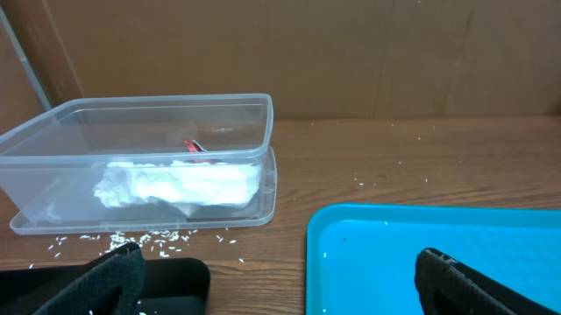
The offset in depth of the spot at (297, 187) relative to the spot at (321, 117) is -8 in.
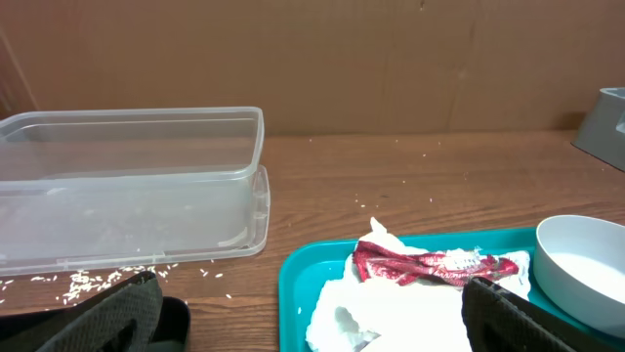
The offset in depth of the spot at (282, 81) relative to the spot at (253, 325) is 12 in.
